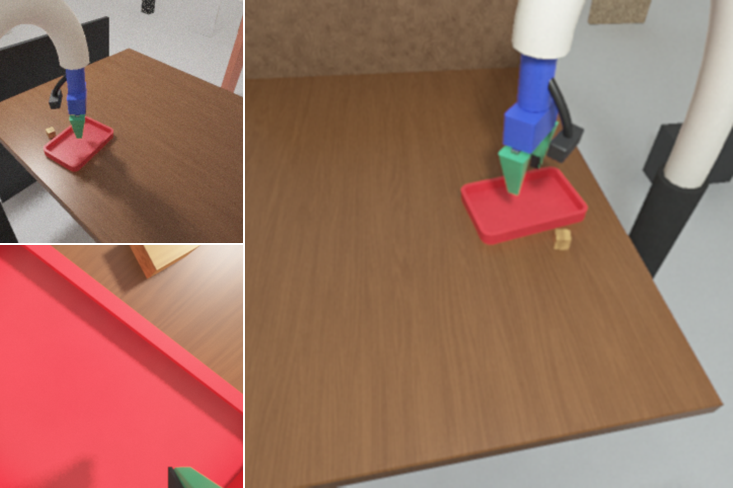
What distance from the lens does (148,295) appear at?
13.8cm

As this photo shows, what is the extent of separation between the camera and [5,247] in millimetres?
125

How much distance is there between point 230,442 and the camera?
15.1 cm

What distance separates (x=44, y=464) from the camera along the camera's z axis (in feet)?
0.471

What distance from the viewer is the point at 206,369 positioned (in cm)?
12.5

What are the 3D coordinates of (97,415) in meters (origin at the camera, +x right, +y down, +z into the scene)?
(-0.013, 0.026, 0.142)

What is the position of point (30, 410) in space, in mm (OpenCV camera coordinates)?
(-48, 23, 138)

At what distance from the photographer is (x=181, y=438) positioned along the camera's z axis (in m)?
0.148

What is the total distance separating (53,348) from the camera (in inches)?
5.30

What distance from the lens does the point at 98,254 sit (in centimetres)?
13.3

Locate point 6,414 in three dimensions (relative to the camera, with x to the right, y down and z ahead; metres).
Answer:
(-0.061, 0.026, 0.138)

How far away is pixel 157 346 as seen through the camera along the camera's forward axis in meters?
0.121
